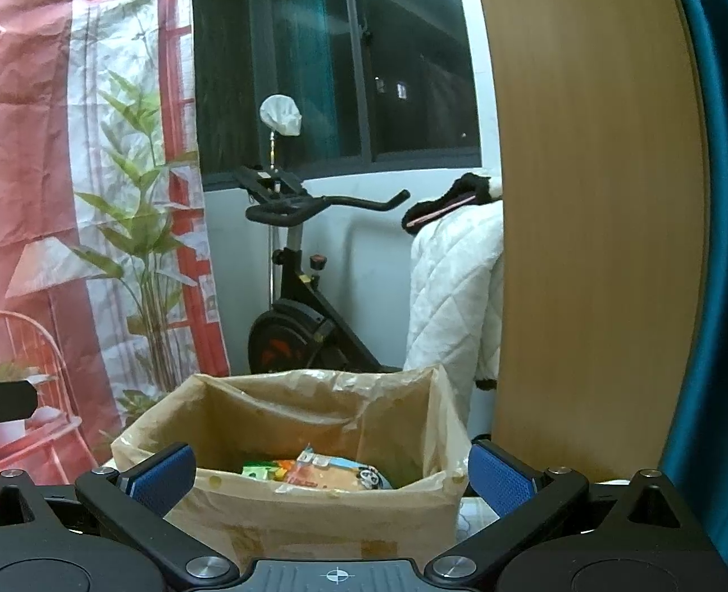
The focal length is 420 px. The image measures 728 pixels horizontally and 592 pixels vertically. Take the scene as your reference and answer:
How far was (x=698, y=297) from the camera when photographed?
45.2 cm

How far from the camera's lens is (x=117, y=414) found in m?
0.96

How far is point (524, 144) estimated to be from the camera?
1.980 feet

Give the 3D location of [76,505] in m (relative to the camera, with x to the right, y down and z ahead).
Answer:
(-0.060, 0.041, 0.064)

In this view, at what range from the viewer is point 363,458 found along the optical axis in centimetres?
48.4

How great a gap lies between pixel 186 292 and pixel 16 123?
28.68 inches

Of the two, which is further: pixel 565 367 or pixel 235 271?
pixel 235 271

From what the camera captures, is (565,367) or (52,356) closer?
(565,367)

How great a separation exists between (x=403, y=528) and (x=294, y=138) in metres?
1.86

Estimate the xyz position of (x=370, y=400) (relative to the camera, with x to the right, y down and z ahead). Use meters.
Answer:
(0.008, 0.119, 0.471)

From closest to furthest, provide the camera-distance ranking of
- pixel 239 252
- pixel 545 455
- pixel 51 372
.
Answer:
pixel 545 455 < pixel 51 372 < pixel 239 252

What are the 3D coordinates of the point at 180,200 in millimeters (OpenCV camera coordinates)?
(-544, -297, 1153)

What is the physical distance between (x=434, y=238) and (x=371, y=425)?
0.56 meters

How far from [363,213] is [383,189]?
0.12 meters

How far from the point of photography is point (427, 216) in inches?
42.98

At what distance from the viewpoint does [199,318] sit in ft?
4.05

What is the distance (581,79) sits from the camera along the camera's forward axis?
1.682 ft

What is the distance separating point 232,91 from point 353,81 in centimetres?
56.5

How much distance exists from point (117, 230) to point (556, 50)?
1.09 meters

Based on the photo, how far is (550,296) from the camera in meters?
0.62

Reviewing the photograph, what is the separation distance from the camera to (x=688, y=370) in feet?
1.50

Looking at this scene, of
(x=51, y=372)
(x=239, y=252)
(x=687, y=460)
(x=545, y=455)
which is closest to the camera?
(x=687, y=460)

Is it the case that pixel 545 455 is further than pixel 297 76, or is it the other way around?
pixel 297 76
